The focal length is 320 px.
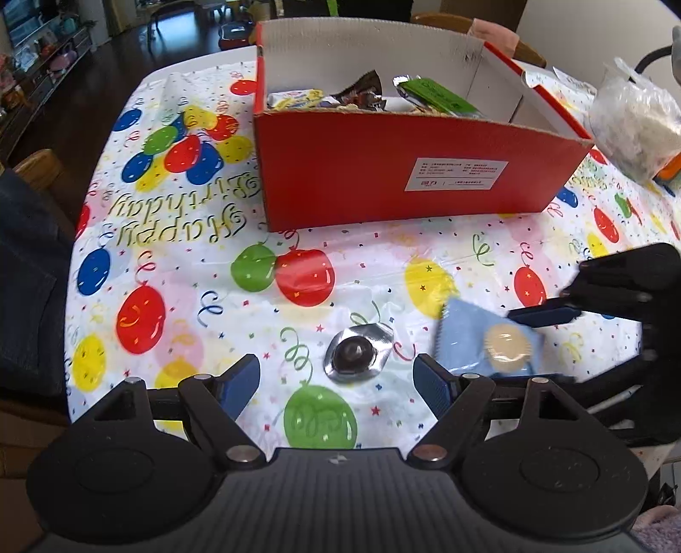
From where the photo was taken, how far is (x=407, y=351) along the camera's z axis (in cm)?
20.9

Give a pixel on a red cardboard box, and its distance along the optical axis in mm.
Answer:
(383, 169), 200 mm

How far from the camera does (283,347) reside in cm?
20.4

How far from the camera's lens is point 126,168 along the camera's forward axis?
0.896 feet

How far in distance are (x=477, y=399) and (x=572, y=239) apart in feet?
0.990

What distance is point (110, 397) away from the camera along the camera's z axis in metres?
0.074

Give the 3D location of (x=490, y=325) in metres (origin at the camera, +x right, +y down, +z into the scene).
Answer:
(0.106, 0.029, 0.202)

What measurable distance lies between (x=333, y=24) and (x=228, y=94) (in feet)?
0.533

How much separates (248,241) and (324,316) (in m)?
0.084

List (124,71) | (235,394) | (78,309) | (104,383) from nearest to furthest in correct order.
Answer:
(235,394)
(104,383)
(78,309)
(124,71)

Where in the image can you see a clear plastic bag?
[634,122]

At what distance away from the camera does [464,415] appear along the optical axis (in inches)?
2.90

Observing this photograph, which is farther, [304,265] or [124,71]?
[124,71]

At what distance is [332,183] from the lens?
0.206m

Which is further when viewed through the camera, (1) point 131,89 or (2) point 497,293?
(1) point 131,89

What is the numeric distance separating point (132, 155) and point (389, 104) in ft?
1.027

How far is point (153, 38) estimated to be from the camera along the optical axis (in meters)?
2.228

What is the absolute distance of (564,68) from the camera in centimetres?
75.6

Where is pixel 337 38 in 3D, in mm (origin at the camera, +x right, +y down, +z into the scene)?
(0, -273, 278)
